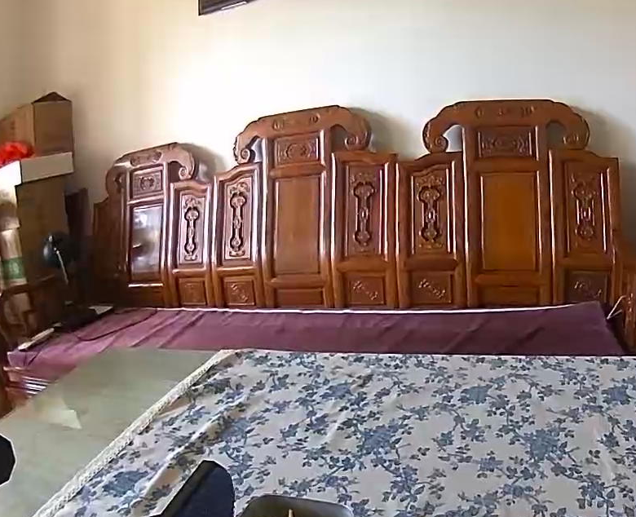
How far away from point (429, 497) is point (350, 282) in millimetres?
1162

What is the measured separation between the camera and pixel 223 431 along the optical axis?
2.476 ft

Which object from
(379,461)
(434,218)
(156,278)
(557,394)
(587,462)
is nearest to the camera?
(587,462)

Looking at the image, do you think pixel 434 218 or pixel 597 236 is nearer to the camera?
pixel 597 236

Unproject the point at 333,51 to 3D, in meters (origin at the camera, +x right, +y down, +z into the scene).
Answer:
(0.025, -0.734, 1.688)

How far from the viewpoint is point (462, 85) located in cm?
154.2

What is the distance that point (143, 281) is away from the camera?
205.7 cm

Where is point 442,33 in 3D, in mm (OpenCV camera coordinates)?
(373, -764, 1533)

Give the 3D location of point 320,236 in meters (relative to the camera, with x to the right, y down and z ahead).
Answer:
(0.009, -0.074, 1.722)

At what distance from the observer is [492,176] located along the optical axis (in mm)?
1493

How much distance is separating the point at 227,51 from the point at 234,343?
3.708 feet

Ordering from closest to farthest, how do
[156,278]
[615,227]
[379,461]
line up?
[379,461] → [615,227] → [156,278]

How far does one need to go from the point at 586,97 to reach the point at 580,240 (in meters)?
0.478

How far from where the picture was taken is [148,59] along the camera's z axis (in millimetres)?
1997

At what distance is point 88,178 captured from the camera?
2254mm

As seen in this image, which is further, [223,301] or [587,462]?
[223,301]

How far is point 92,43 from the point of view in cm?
211.1

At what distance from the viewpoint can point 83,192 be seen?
225.0cm

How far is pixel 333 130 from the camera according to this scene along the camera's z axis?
1702 mm

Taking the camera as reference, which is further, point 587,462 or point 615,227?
point 615,227

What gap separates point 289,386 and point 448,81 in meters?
1.160

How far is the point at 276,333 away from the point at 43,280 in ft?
3.711

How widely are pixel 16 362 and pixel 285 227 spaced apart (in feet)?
3.792
